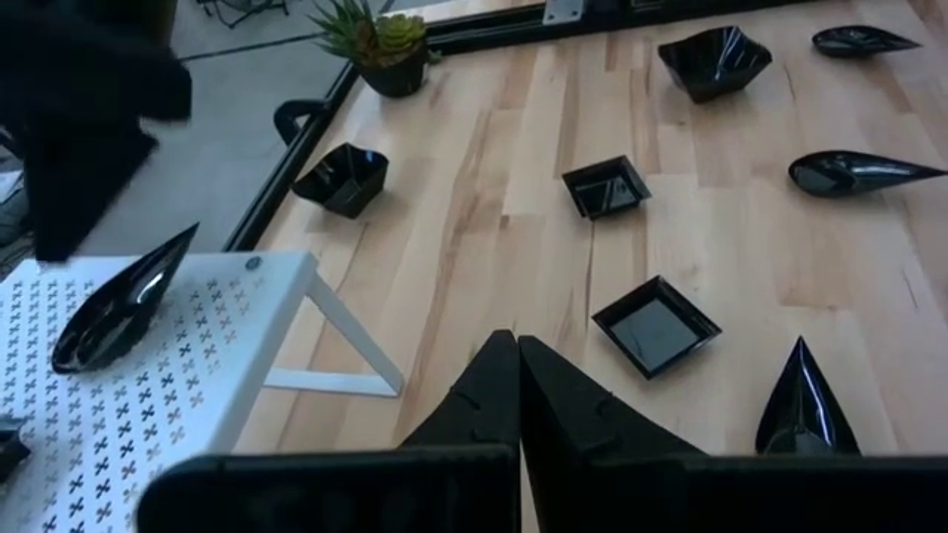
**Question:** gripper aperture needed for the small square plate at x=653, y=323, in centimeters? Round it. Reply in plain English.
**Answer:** The width of the small square plate at x=653, y=323 is 6 cm.

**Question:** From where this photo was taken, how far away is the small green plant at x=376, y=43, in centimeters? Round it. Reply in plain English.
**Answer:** Measured from the camera, the small green plant at x=376, y=43 is 60 cm away.

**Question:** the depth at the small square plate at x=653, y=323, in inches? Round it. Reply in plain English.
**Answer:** From the viewpoint of this photo, the small square plate at x=653, y=323 is 13 in away.

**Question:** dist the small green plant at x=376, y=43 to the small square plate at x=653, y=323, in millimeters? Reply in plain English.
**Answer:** A string stretched from the small green plant at x=376, y=43 to the small square plate at x=653, y=323 would measure 481 mm.

